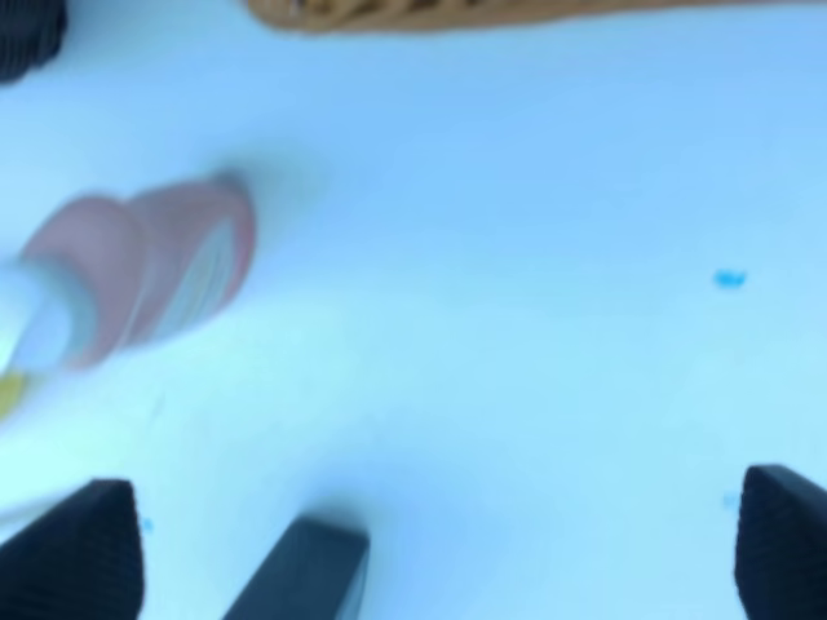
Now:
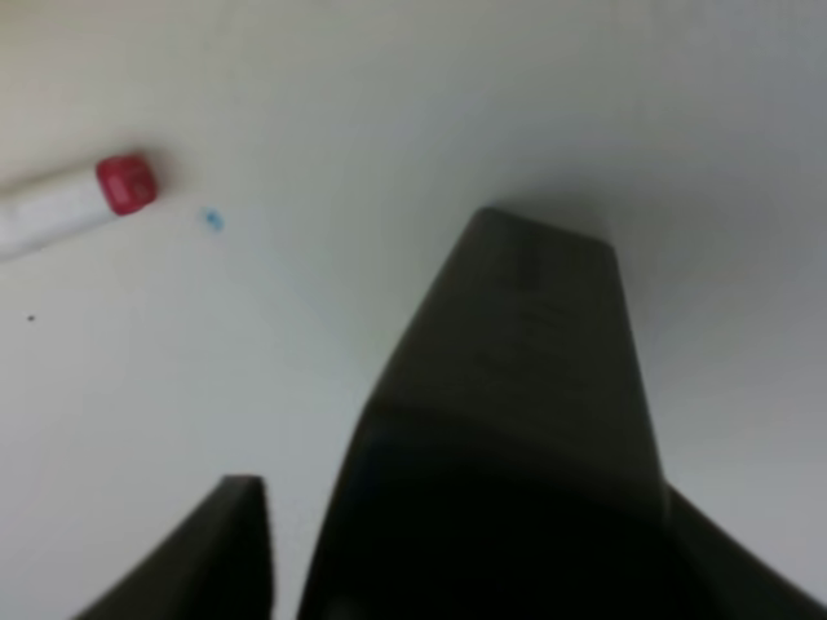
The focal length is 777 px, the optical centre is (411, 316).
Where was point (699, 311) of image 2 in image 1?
[414, 577]
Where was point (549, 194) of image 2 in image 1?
[326, 514]
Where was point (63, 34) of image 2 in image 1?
[54, 434]
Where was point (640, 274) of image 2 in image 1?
[380, 557]
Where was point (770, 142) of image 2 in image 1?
[434, 488]
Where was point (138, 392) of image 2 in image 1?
out of view
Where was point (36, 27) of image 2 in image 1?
[38, 430]
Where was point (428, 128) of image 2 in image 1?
[257, 481]
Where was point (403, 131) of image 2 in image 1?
[244, 482]
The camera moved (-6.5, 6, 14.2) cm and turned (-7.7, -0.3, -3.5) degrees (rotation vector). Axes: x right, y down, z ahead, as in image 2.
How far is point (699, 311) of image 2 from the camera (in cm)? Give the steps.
In image 1: (414, 577)
Lens distortion: small
Without the rotation = (414, 577) rotated by (7.7, 0.3, 3.5) degrees = (406, 465)
Shift in x = 406 − 699 = -293 px
Pixels from centre = 406 − 411 = -5 px
Depth = (focal length × move right − pixels from centre × move ahead) ÷ shift = (777 × (-6.5) − (-5) × 14.2) ÷ (-293) = (-5050.5 − (-71)) ÷ (-293) = -4979.5 ÷ (-293) = 17.0 cm
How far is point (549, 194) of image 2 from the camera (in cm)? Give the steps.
In image 1: (326, 514)
Lens distortion: small
Without the rotation = (326, 514) rotated by (7.7, 0.3, 3.5) degrees = (324, 401)
Shift in x = 324 − 549 = -225 px
Pixels from centre = 324 − 411 = -87 px
Depth = (focal length × move right − pixels from centre × move ahead) ÷ shift = (777 × (-6.5) − (-87) × 14.2) ÷ (-225) = (-5050.5 − (-1235.4)) ÷ (-225) = -3815.1 ÷ (-225) = 17.0 cm
